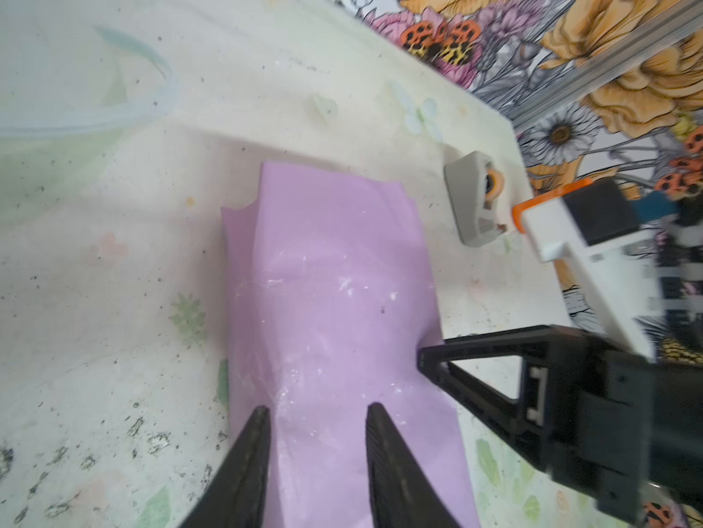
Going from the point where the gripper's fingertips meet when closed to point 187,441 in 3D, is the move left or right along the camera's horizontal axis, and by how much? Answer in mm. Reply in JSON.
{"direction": "left", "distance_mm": 91}

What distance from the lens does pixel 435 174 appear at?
0.442 m

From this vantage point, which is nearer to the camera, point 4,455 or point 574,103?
point 4,455

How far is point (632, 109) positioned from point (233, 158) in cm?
74.2

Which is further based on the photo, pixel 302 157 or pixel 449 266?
pixel 449 266

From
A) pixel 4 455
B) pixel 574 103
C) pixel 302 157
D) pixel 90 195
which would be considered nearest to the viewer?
pixel 4 455

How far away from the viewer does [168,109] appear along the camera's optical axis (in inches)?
8.65

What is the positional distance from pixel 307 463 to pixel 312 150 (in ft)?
0.845

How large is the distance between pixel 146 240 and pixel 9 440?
0.116 meters

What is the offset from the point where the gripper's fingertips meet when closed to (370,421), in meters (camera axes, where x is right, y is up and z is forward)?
(0.016, 0.003, -0.002)

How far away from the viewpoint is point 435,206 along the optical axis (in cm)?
41.9

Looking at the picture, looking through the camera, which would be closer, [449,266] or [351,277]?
[351,277]

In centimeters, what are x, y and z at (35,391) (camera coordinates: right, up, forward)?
(-16.6, -6.3, 14.0)

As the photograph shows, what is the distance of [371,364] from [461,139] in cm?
45.8

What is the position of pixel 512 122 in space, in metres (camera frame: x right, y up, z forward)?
(0.380, 0.318, 0.744)

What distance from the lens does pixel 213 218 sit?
0.222m

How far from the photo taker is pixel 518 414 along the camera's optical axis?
17.5cm

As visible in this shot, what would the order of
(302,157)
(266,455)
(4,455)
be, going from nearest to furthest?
(266,455)
(4,455)
(302,157)

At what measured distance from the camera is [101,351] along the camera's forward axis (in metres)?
0.161

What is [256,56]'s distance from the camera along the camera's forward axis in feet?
0.953

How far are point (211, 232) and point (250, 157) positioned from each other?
79 mm

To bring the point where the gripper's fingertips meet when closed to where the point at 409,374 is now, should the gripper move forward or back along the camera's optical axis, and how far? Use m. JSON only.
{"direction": "forward", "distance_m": 0.107}

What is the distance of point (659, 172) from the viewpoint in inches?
22.64

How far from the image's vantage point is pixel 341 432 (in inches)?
6.36

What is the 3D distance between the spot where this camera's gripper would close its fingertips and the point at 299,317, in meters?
0.071

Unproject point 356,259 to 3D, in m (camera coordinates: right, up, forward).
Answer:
(0.002, 0.003, 0.191)

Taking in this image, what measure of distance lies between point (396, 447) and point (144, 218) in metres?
0.205
